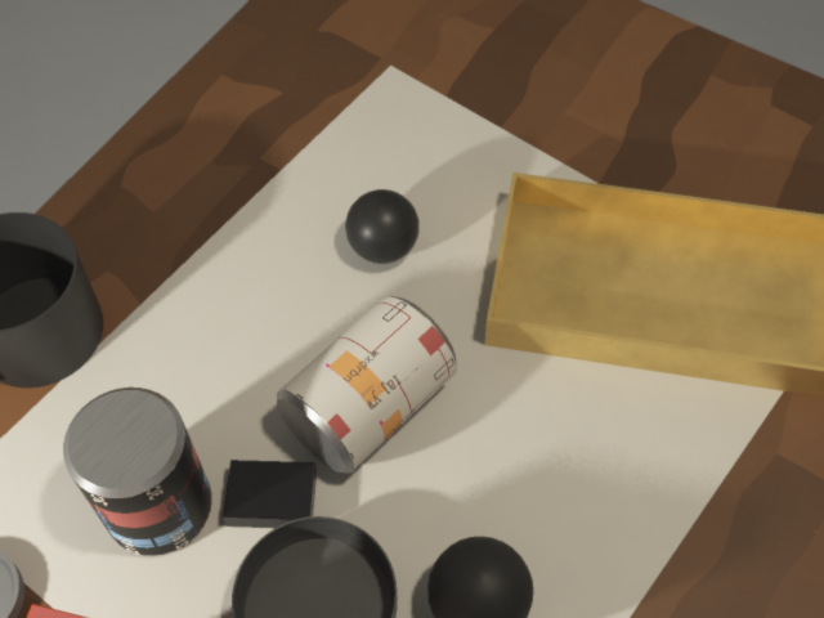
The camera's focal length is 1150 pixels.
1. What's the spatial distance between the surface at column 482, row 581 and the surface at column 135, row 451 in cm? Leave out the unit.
22.3
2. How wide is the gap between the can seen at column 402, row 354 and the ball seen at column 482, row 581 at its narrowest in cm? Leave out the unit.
8.4
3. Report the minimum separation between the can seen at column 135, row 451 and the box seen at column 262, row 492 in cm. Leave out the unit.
1.2
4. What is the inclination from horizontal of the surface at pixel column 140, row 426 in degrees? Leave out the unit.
0
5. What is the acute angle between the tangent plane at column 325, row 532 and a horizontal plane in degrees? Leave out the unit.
83
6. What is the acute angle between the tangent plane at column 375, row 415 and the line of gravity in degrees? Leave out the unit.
36
